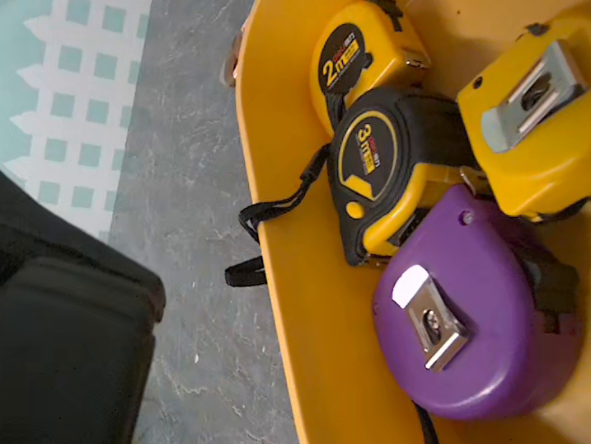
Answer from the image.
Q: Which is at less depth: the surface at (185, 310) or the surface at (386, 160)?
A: Of the surface at (185, 310) and the surface at (386, 160), the camera is closer to the surface at (386, 160).
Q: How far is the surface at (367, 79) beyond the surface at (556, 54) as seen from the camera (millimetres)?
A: Subtracting the depth of the surface at (556, 54) from that of the surface at (367, 79) gives 81 millimetres.
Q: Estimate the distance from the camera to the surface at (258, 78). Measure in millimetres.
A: From the viewpoint of this photo, the surface at (258, 78) is 313 millimetres away.
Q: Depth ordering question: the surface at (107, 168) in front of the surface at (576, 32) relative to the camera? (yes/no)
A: No
